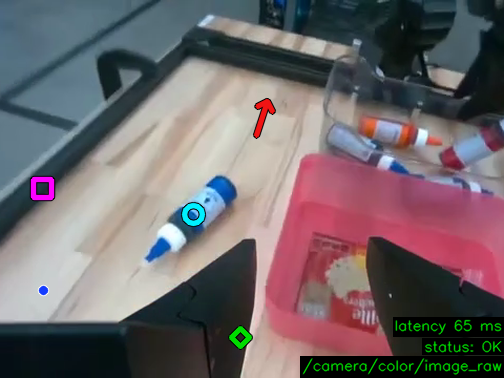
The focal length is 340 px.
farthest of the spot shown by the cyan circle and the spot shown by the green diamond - The spot shown by the cyan circle
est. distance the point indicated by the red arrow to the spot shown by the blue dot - 397 millimeters
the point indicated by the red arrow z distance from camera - 561 millimeters
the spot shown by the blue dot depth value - 330 millimeters
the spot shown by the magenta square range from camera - 402 millimeters
